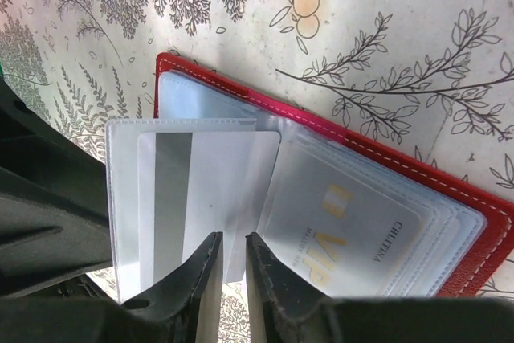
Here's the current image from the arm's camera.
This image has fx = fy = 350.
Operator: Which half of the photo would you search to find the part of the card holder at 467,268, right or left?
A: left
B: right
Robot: B
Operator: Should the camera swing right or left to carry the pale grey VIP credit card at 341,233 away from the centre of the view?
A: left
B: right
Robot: A
